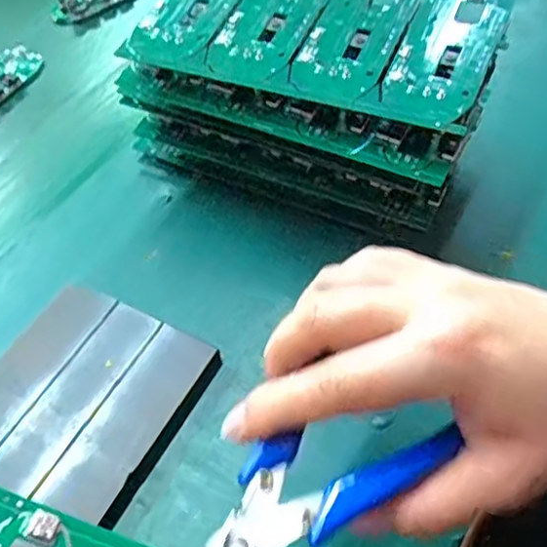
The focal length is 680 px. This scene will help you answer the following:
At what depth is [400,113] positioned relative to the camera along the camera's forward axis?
1.046 feet

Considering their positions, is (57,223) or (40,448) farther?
(57,223)

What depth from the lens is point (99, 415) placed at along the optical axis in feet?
1.088

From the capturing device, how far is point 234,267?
39.6cm

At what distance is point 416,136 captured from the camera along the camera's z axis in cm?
32.5

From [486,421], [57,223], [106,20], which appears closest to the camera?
[486,421]

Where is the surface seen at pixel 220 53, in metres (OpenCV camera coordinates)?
(-0.028, -0.115, 0.353)

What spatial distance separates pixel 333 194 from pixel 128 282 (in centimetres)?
12.8

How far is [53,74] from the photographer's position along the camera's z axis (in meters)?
0.525

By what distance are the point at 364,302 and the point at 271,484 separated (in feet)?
0.225

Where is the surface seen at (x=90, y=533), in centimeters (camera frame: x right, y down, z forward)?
(-6.3, 8.9, 23.7)

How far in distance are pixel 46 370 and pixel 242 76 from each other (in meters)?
0.179

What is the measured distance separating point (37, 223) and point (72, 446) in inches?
6.23

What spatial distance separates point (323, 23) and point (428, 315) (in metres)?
0.197

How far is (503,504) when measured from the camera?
8.70 inches

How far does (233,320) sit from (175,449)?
79mm

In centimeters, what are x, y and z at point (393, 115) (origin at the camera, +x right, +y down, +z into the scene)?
(5.7, -7.5, 32.0)

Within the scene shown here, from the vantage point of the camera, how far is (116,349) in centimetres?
35.3

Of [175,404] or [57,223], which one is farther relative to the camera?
[57,223]

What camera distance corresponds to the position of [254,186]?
1.328 ft

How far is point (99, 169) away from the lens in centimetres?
44.5

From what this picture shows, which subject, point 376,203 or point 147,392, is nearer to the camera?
point 147,392

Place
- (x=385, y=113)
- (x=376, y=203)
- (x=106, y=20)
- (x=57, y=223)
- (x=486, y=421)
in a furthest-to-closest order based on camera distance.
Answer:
(x=106, y=20), (x=57, y=223), (x=376, y=203), (x=385, y=113), (x=486, y=421)
